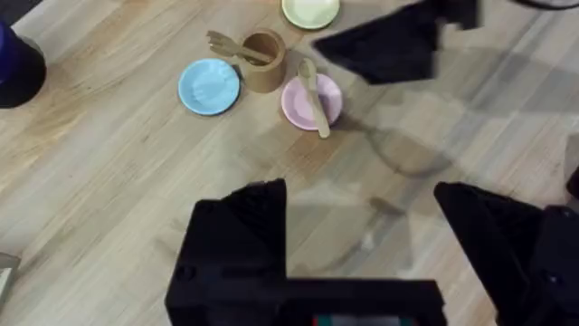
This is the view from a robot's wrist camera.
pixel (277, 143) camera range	425 mm
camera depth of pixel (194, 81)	438 mm
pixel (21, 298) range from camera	383 mm
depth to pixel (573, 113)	435 mm
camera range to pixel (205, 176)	415 mm
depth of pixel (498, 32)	461 mm
